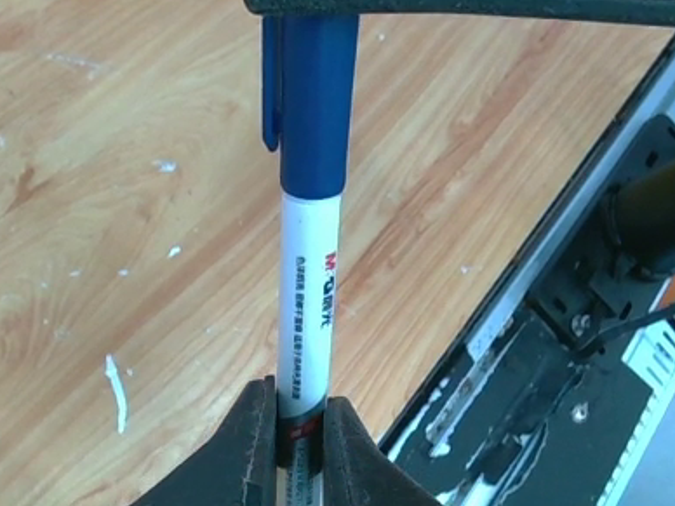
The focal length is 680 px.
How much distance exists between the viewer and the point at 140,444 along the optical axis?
0.936ft

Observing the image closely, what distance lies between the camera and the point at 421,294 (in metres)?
0.373

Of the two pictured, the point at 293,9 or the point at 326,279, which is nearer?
the point at 293,9

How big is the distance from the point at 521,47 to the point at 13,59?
313 millimetres

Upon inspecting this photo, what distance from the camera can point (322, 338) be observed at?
12.5 cm

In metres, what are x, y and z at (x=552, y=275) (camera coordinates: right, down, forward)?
(0.127, 0.014, 0.409)

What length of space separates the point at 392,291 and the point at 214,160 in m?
0.114

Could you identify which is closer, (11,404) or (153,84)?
(11,404)

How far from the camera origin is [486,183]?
16.40 inches

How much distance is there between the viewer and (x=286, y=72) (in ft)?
0.338

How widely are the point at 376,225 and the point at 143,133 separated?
0.130 meters

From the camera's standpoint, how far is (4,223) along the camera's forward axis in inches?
11.41

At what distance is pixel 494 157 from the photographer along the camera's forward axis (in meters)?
0.426

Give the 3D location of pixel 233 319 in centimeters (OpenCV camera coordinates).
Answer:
(-4.9, 3.2, 32.2)

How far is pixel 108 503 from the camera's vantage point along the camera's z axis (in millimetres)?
272

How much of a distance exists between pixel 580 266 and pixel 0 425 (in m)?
0.331

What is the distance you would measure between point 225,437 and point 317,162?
0.152ft

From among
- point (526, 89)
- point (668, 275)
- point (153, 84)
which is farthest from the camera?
point (526, 89)

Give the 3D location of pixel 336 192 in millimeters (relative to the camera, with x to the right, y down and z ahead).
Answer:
(0, -10, 113)

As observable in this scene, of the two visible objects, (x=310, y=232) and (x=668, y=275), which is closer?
(x=310, y=232)

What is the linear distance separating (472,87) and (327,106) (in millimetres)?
351

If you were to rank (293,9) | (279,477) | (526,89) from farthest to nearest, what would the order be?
(526,89), (279,477), (293,9)

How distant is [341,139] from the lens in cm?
10.9
